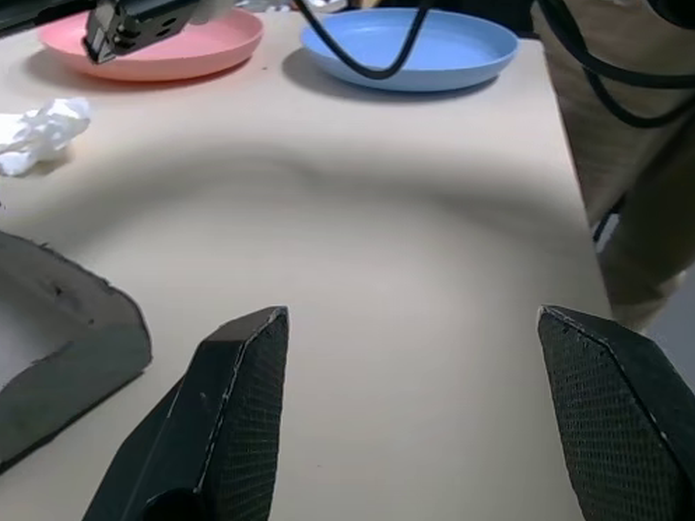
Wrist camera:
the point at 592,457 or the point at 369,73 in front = the point at 592,457
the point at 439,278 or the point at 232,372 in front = the point at 232,372
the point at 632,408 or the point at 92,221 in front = the point at 632,408
